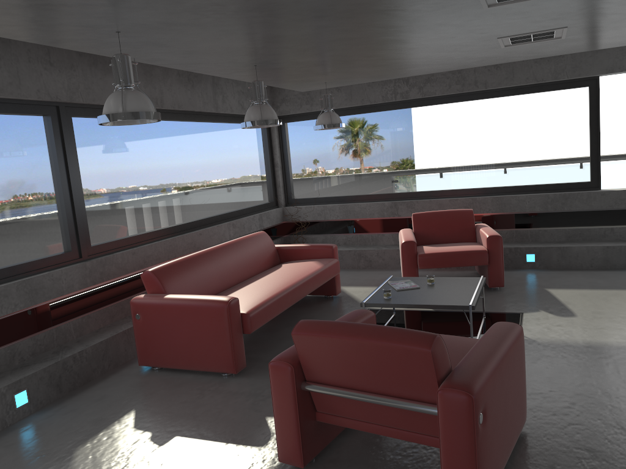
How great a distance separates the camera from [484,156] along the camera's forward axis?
7837 millimetres

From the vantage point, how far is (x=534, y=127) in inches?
296

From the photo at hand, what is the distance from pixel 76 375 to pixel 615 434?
4.02 m

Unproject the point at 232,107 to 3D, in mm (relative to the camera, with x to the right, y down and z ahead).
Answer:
(-1131, -1794, 7629)

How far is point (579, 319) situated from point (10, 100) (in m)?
5.45

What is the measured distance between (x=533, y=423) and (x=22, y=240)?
4.24m

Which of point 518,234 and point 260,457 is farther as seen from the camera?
point 518,234

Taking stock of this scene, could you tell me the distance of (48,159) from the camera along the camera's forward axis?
4940 millimetres

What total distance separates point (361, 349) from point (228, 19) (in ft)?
7.04

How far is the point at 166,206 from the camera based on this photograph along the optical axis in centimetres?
647

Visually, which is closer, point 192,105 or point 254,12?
point 254,12

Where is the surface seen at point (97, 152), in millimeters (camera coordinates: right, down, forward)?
(-2181, -826, 5486)

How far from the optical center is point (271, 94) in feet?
28.7

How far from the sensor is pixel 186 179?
22.4 feet

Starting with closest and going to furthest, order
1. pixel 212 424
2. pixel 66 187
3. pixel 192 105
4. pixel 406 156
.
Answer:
pixel 212 424
pixel 66 187
pixel 192 105
pixel 406 156

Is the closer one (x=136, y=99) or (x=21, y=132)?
(x=136, y=99)

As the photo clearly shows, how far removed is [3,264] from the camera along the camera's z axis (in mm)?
4505

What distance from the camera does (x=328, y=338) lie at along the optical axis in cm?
279

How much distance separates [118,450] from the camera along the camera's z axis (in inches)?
138

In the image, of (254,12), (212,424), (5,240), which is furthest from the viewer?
(5,240)

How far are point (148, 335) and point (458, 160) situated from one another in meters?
5.21

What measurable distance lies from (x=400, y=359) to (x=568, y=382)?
1.95 meters

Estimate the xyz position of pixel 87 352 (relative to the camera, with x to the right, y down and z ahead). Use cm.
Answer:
(-196, 102, 470)
